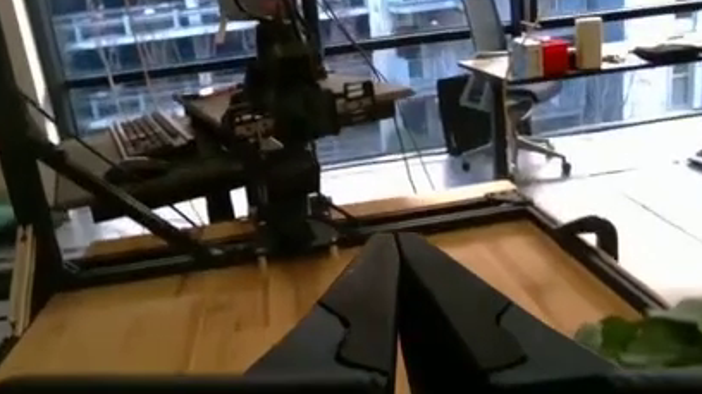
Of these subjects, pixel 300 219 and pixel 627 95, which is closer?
pixel 300 219

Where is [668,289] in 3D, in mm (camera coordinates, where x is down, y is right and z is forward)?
(371, 1275, 2254)

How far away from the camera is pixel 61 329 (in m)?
0.721

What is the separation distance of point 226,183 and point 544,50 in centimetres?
190.2

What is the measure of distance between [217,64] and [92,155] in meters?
2.535

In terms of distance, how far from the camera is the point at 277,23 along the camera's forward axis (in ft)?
2.281

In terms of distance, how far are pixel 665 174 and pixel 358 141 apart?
2001mm

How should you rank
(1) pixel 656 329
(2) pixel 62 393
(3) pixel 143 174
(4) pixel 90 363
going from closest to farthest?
(2) pixel 62 393, (1) pixel 656 329, (4) pixel 90 363, (3) pixel 143 174

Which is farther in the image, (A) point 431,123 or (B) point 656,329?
(A) point 431,123

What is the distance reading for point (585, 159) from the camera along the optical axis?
3790 millimetres

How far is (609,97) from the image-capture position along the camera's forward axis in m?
4.130

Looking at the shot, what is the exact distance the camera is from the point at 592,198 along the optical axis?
10.489ft

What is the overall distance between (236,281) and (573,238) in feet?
1.555

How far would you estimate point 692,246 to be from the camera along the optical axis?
2552 mm

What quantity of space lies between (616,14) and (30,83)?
401.3 centimetres

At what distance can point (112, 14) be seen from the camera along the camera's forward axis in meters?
3.479

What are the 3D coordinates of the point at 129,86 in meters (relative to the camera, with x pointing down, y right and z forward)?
(-0.735, -1.473, 3.645)

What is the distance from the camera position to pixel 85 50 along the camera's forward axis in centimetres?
352.7

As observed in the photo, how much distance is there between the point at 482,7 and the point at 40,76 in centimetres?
286.5

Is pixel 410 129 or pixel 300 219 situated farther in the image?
pixel 410 129

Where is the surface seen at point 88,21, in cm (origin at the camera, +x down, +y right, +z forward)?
(-112.6, -168.5, 347.0)

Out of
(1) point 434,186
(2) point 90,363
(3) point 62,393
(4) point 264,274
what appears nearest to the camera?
(3) point 62,393

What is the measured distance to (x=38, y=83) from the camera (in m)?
3.330
